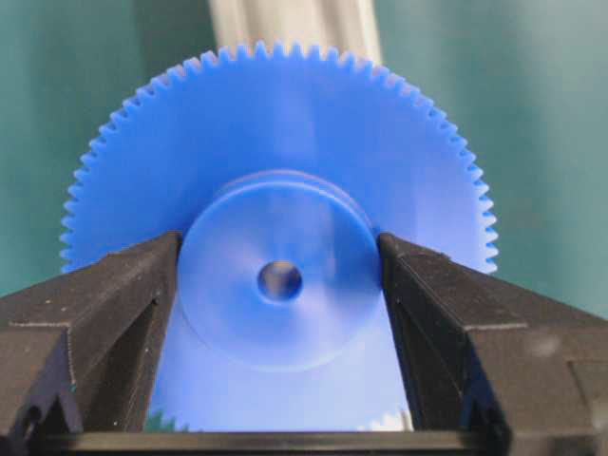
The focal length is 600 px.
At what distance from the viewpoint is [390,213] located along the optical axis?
6.62 inches

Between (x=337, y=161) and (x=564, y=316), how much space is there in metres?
0.082

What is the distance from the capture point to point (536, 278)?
233 mm

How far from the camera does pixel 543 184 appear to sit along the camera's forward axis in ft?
0.766

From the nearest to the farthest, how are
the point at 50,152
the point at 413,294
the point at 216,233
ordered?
the point at 413,294, the point at 216,233, the point at 50,152

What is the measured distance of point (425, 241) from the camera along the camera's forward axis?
0.557 ft

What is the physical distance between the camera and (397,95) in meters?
0.161

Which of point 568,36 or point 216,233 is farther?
point 568,36

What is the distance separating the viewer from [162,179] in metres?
0.169

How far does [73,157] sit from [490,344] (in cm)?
22.5

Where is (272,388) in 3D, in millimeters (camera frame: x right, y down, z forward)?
(-6, 48, 176)

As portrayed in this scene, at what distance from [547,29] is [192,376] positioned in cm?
18.4

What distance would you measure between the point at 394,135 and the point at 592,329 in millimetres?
84

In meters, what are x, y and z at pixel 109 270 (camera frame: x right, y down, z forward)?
(-0.039, 0.010, 0.127)

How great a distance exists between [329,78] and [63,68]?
6.28 inches

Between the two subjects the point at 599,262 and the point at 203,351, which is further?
the point at 599,262

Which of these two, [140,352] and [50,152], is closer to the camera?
[140,352]

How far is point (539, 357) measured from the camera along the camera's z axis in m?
0.089

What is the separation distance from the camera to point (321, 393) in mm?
175

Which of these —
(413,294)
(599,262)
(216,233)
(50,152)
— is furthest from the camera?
(50,152)

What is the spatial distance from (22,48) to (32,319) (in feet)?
0.698

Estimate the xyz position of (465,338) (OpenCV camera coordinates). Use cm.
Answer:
(2.7, 1.8, 9.5)

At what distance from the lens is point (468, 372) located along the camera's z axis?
91 mm
